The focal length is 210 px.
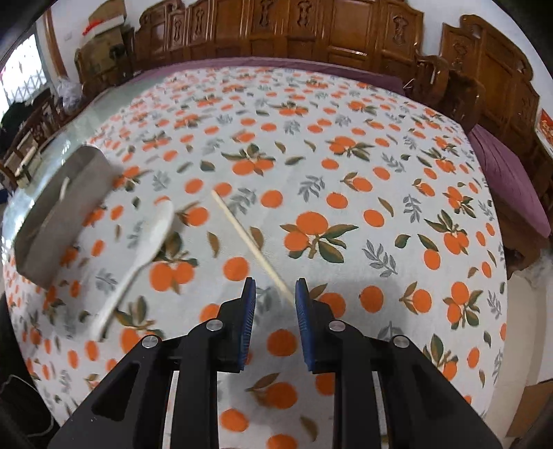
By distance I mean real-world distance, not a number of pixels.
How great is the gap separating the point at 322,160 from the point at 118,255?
0.803ft

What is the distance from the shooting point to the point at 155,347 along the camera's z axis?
0.062 meters

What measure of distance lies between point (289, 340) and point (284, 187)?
0.140 metres

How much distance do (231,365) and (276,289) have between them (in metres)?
0.093

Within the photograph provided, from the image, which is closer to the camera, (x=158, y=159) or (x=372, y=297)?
(x=372, y=297)

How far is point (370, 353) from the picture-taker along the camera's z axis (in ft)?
0.201

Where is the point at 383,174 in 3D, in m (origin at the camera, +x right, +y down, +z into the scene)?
(0.124, -0.068, 0.216)

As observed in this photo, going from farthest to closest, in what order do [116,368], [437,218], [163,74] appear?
[163,74] > [437,218] > [116,368]

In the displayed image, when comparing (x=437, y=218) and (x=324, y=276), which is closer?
(x=324, y=276)

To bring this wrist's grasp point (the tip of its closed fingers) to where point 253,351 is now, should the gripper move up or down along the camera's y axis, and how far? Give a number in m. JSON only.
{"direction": "down", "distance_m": 0.047}

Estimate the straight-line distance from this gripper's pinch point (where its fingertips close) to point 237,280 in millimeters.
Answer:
44

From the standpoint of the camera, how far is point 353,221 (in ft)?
0.605

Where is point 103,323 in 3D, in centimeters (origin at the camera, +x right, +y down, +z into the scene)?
(-16.1, 8.5, 13.7)

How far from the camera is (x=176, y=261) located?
17.0 centimetres

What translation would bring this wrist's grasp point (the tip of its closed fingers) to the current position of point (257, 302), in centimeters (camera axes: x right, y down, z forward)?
(-1.4, 1.5, 2.3)

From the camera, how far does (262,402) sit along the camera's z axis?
113mm

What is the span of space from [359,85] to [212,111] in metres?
0.326

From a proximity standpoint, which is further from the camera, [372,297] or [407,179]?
[407,179]

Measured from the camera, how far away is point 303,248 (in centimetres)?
17.3

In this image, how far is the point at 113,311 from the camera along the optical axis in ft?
0.476

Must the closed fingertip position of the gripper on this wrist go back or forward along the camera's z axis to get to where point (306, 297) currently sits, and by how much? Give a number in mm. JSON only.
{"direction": "back", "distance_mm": 25}

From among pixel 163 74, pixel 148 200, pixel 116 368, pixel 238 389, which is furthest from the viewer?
pixel 163 74

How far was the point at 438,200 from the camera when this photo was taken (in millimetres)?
196

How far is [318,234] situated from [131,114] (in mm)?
507

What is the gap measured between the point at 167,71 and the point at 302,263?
152.3cm

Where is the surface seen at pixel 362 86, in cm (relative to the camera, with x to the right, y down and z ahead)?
(19.7, -33.0, 36.6)

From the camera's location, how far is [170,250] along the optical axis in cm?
17.6
